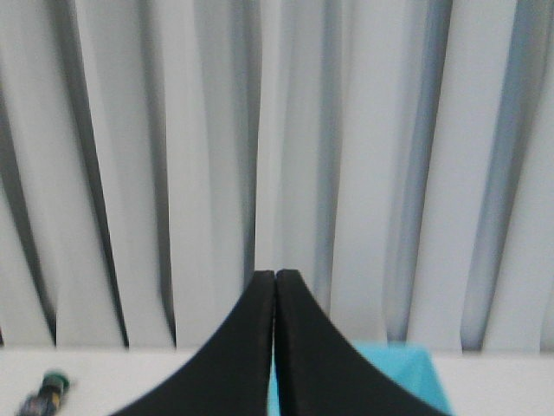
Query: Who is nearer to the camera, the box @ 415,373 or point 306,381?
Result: point 306,381
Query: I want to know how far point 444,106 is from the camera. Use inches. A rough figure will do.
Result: approximately 21 inches
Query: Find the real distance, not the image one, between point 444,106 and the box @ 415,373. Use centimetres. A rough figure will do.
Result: approximately 34 centimetres
